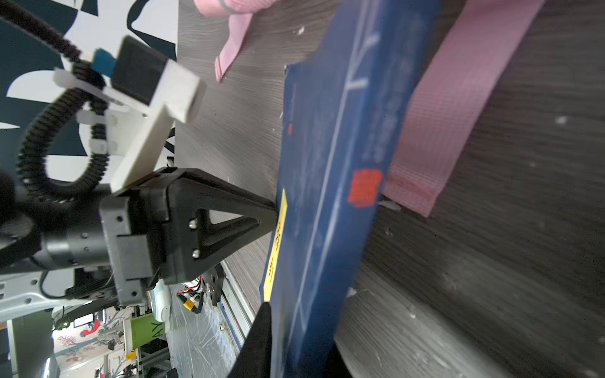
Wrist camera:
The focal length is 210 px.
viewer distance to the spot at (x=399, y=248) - 0.108 meters
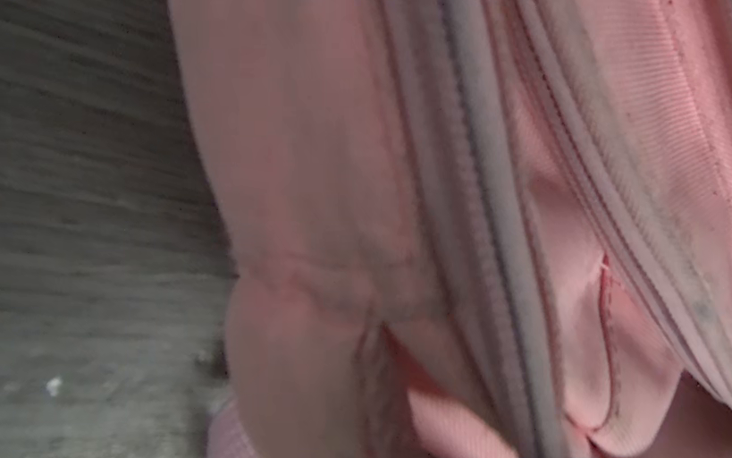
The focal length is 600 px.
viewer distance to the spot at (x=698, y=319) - 0.113 meters
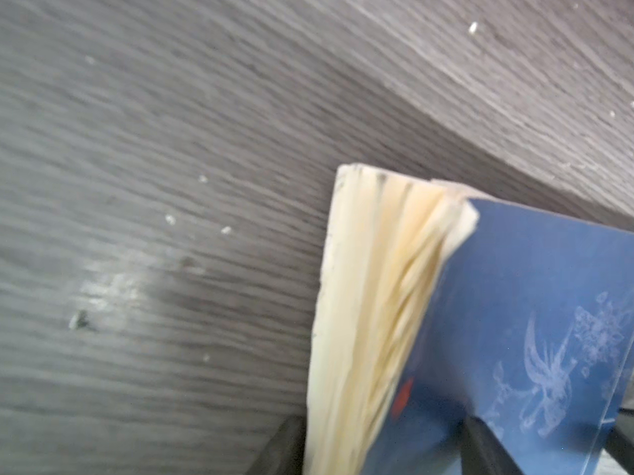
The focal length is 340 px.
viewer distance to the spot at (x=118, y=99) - 0.071 meters
